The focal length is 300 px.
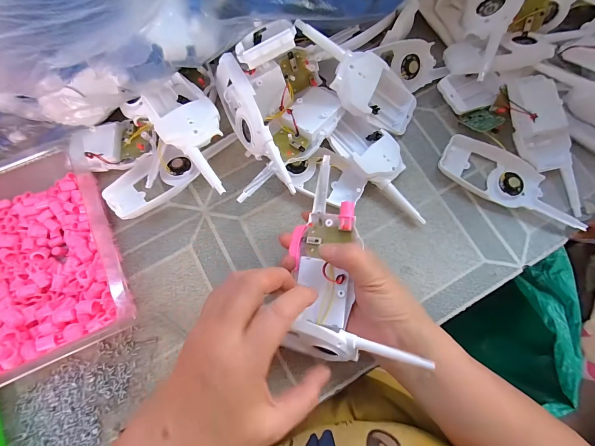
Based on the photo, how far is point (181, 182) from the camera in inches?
13.45

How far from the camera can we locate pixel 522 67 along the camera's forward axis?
349 mm

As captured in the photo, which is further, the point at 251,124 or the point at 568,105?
the point at 568,105

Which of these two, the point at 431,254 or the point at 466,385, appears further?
the point at 431,254

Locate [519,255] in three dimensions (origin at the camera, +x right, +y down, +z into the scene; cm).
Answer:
(24.5, 3.7, 32.8)

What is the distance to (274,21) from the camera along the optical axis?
29.8 centimetres

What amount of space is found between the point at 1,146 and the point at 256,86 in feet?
0.966

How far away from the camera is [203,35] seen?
0.295m

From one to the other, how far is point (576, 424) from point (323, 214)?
115.8 cm

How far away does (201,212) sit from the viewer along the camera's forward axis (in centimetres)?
34.6

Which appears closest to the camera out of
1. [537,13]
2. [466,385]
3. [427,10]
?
[466,385]

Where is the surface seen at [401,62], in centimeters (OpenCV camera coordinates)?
(12.4, -19.2, 35.5)

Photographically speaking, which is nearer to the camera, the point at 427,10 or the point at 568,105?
the point at 568,105

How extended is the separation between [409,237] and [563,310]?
0.494 m

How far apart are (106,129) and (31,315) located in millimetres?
210

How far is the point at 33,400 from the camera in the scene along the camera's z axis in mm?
297

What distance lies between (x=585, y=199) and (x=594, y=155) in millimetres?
58

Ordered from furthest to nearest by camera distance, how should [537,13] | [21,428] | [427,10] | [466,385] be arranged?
[427,10], [537,13], [21,428], [466,385]

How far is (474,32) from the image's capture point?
1.150 feet

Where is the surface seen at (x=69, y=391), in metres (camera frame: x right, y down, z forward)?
(-0.229, 0.169, 0.297)

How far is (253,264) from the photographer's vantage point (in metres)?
0.331

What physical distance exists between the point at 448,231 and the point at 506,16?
0.243 metres

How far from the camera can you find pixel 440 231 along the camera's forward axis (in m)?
0.338
